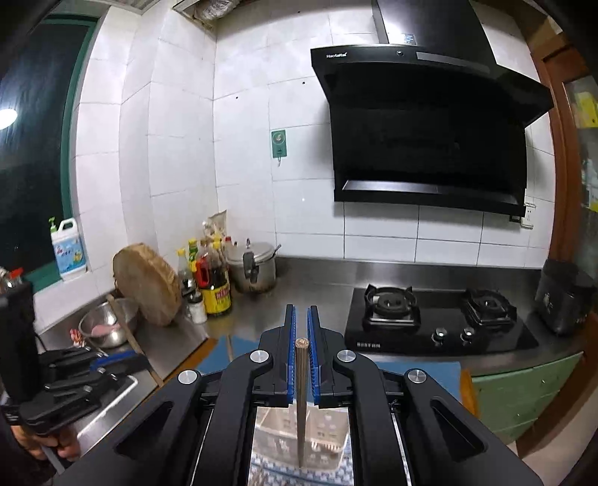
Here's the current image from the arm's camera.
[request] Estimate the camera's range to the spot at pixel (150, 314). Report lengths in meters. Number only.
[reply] 0.731
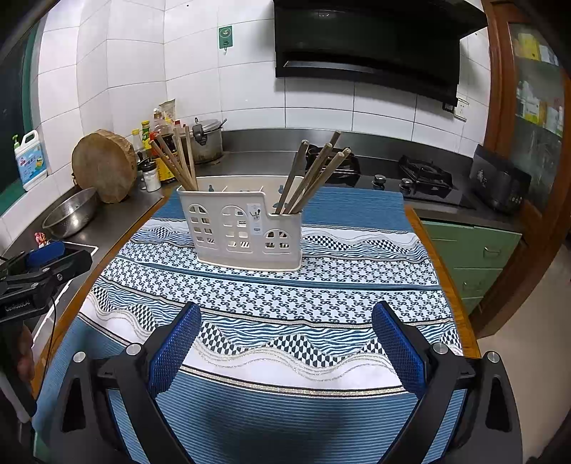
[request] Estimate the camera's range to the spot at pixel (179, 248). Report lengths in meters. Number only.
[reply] 0.418
